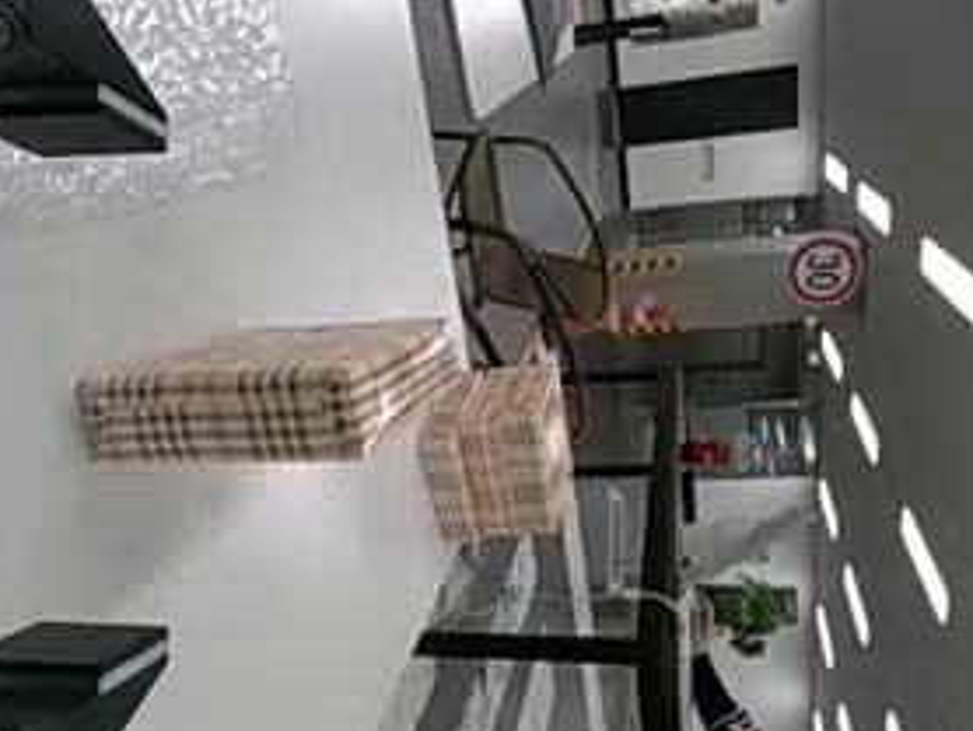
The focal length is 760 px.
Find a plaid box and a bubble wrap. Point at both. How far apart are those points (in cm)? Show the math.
Plaid box: pixel (495, 442), depth ≈ 57.1 cm
Bubble wrap: pixel (190, 15), depth ≈ 30.4 cm
Offset across the image ≈ 22.4 cm
Depth offset = 57.1 - 30.4 = 26.7 cm
Straight-line distance = √(offset across the image² + depth offset²) = √(22.4² + 26.7²) = 34.9 cm
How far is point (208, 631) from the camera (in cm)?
32.7
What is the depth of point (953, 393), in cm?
496.2
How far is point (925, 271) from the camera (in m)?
5.388
